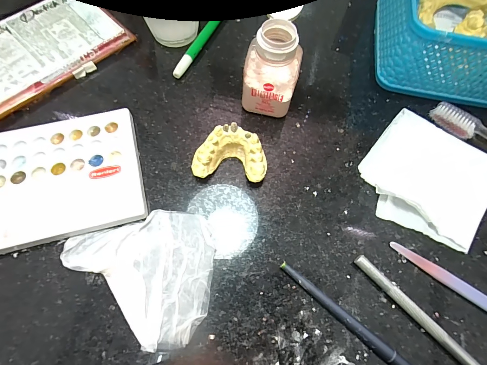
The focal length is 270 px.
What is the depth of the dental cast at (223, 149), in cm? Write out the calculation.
Edge pixels: (191, 162), (267, 162)
True size: about 5.8 cm
Apparent size = 267 - 191 = 76 px
Distance = focal length * true size / apparent size = 270 * 5.8 / 76 = 20.6 cm
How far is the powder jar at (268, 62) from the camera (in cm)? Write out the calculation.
Edge pixels: (282, 19), (262, 115)
True size: about 7.7 cm
Apparent size = sqrt((282 - 262)^2 + (115 - 19)^2) = 98 px
Distance = focal length * true size / apparent size = 270 * 7.7 / 98 = 21.2 cm
